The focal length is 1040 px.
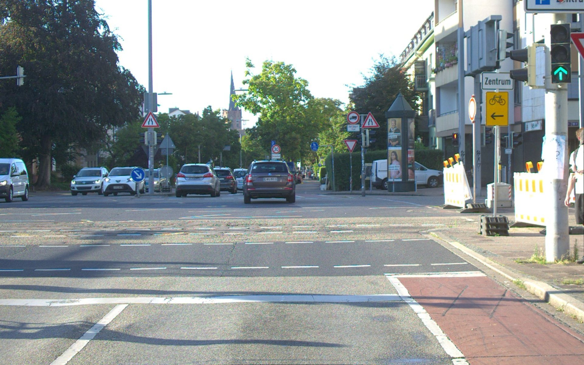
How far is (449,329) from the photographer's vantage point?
30.8 ft

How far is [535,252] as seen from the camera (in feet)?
52.3

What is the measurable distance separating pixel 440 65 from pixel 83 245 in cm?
5170

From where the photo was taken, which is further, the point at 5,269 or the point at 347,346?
the point at 5,269

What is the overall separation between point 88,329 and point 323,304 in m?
2.71

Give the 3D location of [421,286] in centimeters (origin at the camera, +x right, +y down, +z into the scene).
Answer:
(156, 127, 1234)

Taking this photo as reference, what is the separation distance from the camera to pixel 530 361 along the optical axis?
7825mm

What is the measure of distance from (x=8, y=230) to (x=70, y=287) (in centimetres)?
995

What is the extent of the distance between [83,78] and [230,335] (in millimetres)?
71884

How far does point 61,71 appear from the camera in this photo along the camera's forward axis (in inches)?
3054

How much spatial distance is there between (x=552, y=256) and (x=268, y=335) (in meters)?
7.22

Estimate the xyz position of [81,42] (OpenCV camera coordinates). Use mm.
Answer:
(-15936, -10395, 79788)

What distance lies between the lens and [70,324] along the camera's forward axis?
31.6 ft

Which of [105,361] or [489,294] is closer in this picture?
[105,361]

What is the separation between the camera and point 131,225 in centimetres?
2297

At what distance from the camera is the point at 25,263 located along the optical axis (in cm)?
1523

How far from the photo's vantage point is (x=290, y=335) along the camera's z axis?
906 centimetres

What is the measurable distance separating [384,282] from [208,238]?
7105 millimetres

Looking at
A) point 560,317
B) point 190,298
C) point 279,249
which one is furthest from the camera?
point 279,249

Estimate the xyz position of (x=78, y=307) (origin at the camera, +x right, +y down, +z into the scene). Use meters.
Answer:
(-2.17, 1.31, 10.67)

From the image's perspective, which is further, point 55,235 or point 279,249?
point 55,235

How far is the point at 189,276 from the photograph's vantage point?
13424 mm

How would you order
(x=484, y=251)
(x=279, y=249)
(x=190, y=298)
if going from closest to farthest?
(x=190, y=298) → (x=484, y=251) → (x=279, y=249)
